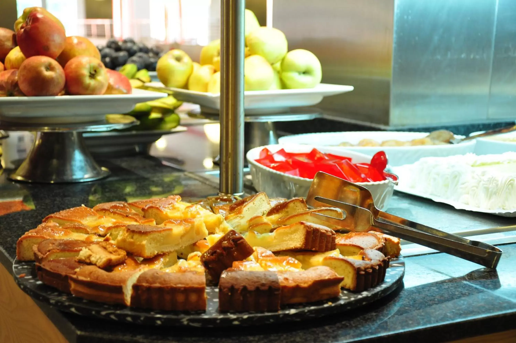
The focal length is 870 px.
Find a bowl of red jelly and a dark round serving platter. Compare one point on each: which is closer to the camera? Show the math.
Bowl of red jelly: at (311, 160), depth ≈ 115.7 cm
Dark round serving platter: at (210, 312), depth ≈ 80.0 cm
Comparison: 80.0 < 115.7
Answer: dark round serving platter
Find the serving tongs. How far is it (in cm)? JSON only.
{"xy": [390, 222], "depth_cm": 92.8}
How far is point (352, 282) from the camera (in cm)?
84.2
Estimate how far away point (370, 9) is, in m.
1.608
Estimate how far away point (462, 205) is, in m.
1.133
